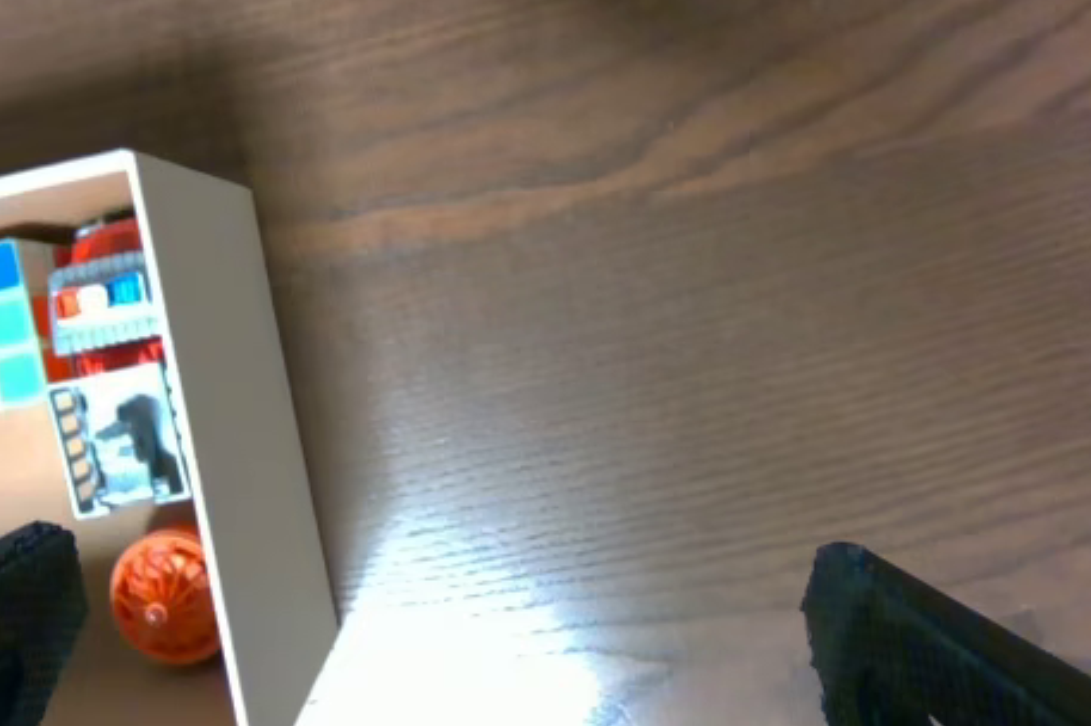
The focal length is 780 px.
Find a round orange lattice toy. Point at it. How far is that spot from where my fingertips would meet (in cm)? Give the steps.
Where the fingertips would meet: pixel (435, 596), depth ≈ 9.5 cm
Round orange lattice toy: pixel (161, 581), depth ≈ 28.7 cm
Ahead = object depth - fingertip depth = 28.7 - 9.5 = 19.2 cm
Right of the fingertips ≈ -10.2 cm
Down from the fingertips ≈ 6.5 cm
Straight-line distance = sqrt(ahead^2 + right^2 + down^2) = sqrt(19.2^2 + (-10.2)^2 + 6.5^2) = 22.7 cm
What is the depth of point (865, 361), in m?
0.290
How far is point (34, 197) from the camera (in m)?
0.234
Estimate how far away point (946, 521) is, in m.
0.289
